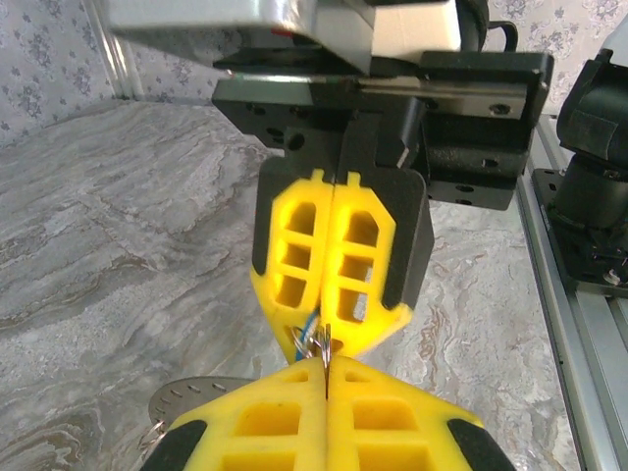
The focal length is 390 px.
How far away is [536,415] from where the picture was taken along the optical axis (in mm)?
232

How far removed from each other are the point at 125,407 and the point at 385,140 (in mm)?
237

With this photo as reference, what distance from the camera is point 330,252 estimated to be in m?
0.12

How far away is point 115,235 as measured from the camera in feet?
1.26

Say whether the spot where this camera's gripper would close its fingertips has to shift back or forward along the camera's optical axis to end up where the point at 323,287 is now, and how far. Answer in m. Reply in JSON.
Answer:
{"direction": "forward", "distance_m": 0.024}

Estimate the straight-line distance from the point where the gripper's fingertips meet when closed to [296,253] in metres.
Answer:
0.04

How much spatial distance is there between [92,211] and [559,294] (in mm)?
463

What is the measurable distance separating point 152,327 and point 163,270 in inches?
2.55

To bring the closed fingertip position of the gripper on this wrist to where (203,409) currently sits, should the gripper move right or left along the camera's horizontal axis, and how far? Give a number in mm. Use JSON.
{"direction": "left", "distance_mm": 22}

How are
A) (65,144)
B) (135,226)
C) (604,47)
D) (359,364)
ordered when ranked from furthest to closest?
(65,144)
(135,226)
(604,47)
(359,364)

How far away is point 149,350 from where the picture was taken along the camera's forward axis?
274 millimetres

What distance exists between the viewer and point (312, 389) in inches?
2.92

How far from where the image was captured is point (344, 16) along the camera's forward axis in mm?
72

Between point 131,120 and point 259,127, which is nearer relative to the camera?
point 259,127

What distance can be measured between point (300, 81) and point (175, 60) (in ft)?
2.42

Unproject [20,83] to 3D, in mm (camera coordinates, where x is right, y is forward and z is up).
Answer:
(-468, 596, 238)

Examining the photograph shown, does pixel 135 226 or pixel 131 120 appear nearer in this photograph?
pixel 135 226

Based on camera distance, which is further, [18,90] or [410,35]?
[18,90]

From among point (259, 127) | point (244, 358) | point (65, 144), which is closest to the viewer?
point (259, 127)

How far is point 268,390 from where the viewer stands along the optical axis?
74 millimetres

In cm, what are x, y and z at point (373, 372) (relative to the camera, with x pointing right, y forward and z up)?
(1.2, 8.1, -2.9)

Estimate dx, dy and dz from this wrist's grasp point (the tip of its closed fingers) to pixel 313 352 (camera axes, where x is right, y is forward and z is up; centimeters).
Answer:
(-0.3, 2.8, -0.2)

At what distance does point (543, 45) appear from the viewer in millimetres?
557

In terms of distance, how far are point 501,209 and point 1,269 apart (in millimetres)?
412

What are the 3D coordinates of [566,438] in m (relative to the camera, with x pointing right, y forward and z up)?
(0.144, 0.221, -0.118)

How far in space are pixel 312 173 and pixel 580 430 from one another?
236 millimetres

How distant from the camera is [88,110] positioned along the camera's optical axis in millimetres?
675
